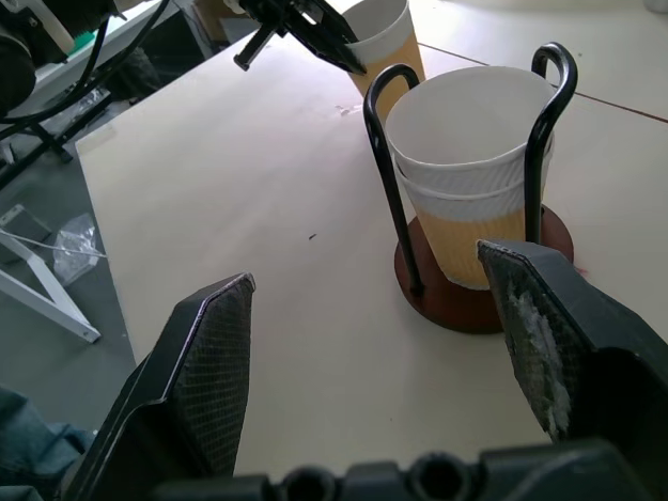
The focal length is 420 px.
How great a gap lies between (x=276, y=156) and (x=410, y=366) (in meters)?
0.248

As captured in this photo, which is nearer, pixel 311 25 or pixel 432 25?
pixel 311 25

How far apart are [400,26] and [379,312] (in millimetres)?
208

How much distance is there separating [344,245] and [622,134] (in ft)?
0.706

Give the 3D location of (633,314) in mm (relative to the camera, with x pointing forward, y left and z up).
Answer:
(63, -45, -10)

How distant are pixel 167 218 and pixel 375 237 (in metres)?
0.205

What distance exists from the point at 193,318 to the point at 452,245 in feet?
0.537

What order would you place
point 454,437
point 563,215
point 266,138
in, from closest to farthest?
1. point 454,437
2. point 563,215
3. point 266,138

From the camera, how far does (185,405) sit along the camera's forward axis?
63 millimetres

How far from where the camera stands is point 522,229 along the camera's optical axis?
20.1 cm

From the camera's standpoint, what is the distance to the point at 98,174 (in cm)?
49.0

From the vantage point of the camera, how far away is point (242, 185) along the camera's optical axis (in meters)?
0.382

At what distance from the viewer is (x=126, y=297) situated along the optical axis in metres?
0.329

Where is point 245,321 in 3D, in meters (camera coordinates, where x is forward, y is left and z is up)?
(0.095, 0.020, -0.016)

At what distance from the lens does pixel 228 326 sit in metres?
0.084

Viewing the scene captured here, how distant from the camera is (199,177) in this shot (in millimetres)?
415

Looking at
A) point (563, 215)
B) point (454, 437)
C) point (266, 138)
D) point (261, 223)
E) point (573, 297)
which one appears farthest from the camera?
point (266, 138)

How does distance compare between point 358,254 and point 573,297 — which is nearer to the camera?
point 573,297

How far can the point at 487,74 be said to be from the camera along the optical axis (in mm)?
192

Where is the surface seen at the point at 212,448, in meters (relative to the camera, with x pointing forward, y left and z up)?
(0.069, 0.020, -0.033)

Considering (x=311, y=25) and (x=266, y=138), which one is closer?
(x=311, y=25)

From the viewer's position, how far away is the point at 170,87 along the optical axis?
60.7 cm

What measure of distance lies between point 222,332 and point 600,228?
0.249 meters
